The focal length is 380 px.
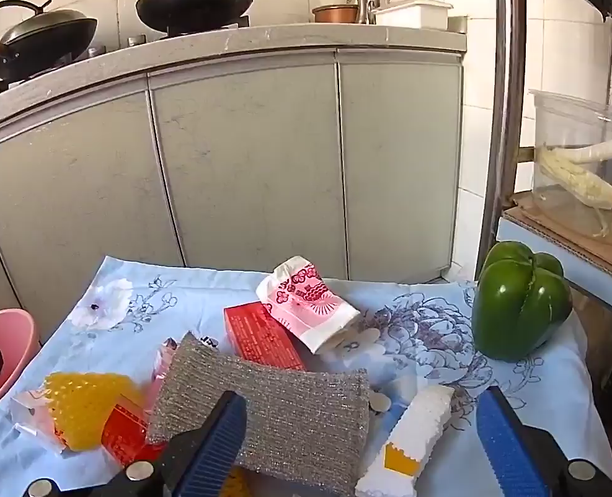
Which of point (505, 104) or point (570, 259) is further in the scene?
point (505, 104)

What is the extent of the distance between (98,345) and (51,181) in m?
0.459

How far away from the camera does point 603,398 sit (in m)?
0.530

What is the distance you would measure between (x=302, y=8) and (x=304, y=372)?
135.7 cm

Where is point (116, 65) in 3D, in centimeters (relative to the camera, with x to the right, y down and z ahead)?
(-35.4, -33.8, 58.1)

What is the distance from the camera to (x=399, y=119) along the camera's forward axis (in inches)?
35.13

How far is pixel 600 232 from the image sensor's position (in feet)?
1.160

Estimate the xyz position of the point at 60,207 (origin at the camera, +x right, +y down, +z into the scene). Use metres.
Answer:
(-0.488, -0.094, 0.641)

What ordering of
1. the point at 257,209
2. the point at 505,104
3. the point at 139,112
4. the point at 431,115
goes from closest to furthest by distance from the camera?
the point at 505,104 < the point at 139,112 < the point at 257,209 < the point at 431,115

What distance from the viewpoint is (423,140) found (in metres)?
0.946

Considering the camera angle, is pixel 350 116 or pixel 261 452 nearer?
pixel 261 452

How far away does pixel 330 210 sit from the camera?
91.3 cm

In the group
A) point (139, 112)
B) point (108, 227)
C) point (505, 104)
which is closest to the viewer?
point (505, 104)

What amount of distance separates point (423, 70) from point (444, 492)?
92.7cm

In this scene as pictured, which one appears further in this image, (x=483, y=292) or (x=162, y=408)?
(x=483, y=292)

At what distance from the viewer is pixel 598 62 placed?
543 millimetres

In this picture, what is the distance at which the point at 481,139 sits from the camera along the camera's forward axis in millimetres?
926

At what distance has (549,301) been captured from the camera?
0.221 m

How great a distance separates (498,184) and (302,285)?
0.992ft

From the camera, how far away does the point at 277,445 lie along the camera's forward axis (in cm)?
18.9

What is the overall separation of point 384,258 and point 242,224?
0.428 m

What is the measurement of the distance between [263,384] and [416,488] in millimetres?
113

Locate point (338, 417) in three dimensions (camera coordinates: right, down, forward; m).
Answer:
(0.018, 0.104, 0.217)
